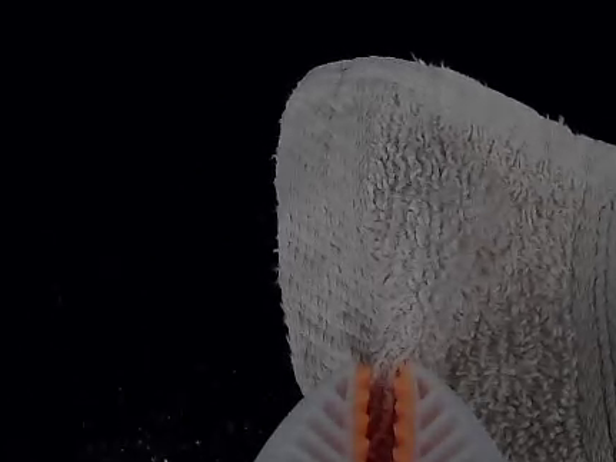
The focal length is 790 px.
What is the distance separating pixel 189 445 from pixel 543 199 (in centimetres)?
9.7

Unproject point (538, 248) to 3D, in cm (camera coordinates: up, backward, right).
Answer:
(-0.3, -14.9, 4.5)

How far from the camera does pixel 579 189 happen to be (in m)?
0.15

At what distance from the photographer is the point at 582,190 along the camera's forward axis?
0.495 ft

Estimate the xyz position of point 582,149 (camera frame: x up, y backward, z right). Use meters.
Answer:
(0.017, -0.153, 0.056)

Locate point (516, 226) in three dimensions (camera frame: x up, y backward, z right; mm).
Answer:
(1, -149, 40)

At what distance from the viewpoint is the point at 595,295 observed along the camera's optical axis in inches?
5.79

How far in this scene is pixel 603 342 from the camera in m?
0.15

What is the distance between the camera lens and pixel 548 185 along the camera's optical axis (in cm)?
15.1

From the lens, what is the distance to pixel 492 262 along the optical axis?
0.15 metres

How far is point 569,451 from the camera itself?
143 mm

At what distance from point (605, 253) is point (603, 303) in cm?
1.0

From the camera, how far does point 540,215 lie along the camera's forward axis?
150mm

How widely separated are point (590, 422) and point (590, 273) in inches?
1.17

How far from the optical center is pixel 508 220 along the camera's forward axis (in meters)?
0.15
